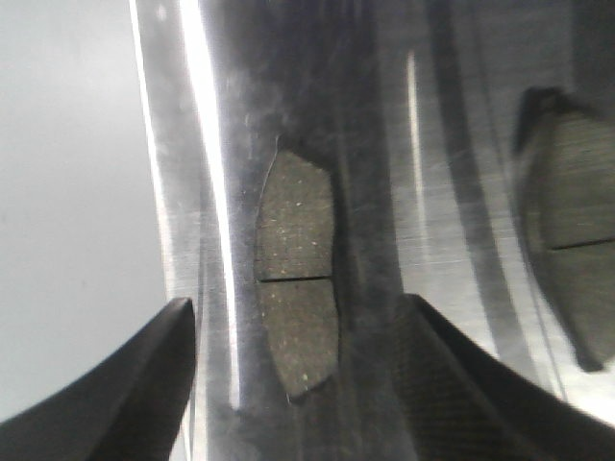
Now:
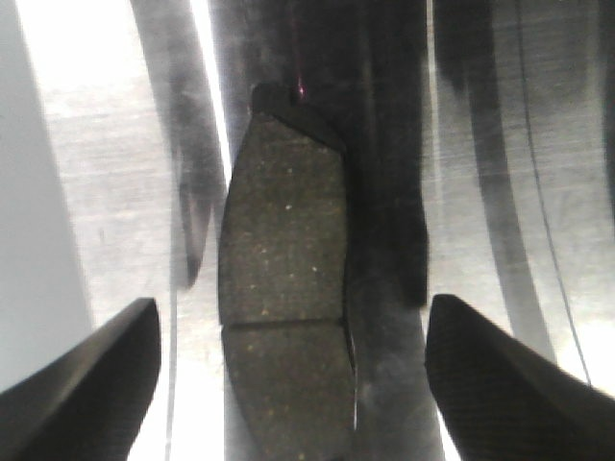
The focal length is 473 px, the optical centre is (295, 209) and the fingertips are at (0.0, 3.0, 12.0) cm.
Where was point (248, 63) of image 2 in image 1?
[275, 124]
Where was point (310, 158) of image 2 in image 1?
[312, 175]
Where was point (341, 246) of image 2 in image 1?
[330, 228]
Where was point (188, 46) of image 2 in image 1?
[240, 114]
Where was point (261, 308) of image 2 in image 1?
[281, 269]
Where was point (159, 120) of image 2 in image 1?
[221, 156]
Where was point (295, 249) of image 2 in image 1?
[302, 230]
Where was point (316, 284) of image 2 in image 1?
[315, 253]
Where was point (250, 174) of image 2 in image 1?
[276, 183]
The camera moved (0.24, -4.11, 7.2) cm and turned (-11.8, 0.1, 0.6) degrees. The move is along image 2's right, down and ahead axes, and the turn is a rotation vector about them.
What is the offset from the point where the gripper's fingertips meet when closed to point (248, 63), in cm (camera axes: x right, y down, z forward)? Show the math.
Match in image 1: (275, 124)
Lens distortion: small
With the camera's turn undone = (275, 124) rotated by (11.8, -0.1, -0.6) degrees = (271, 18)
Parallax in y = 18 − 63 = -45 px
Pixels from centre = 18 − 209 = -191 px
Depth = (focal length × move down − pixels from centre × move ahead) ÷ parallax = (473 × (-4.11) − (-191) × 7.2) ÷ (-45) = (-1944.03 − (-1375.2)) ÷ (-45) = -568.83 ÷ (-45) = 12.6 cm
Right of the camera = (x − centre x) × depth ÷ focal length = (248 − 295) × 12.6 ÷ 473 = -1.3 cm
Down from the camera = (y − centre y) × depth ÷ focal length = (63 − 209) × 12.6 ÷ 473 = -3.9 cm
From the fingertips = (right, down, depth) − fingertips = (-1.3, -3.9, 12.6) − (0.0, 3.0, 12.0) = (-1.3, -6.9, 0.6) cm
Would the fingertips close on that exact spot? no
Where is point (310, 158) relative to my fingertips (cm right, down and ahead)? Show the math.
Match in image 1: (312, 175)
Lens distortion: small
With the camera's turn undone = (312, 175) rotated by (11.8, -0.1, -0.6) degrees = (311, 74)
Parallax in y = 74 − 158 = -84 px
Pixels from centre = 74 − 209 = -135 px
Depth = (focal length × move down − pixels from centre × move ahead) ÷ parallax = (473 × (-4.11) − (-135) × 7.2) ÷ (-84) = (-1944.03 − (-972)) ÷ (-84) = -972.03 ÷ (-84) = 11.6 cm
Right of the camera = (x − centre x) × depth ÷ focal length = (310 − 295) × 11.6 ÷ 473 = 0.4 cm
Down from the camera = (y − centre y) × depth ÷ focal length = (158 − 209) × 11.6 ÷ 473 = -1.3 cm
From the fingertips = (right, down, depth) − fingertips = (0.4, -1.3, 11.6) − (0.0, 3.0, 12.0) = (0.4, -4.3, -0.4) cm
Would the fingertips close on that exact spot? no
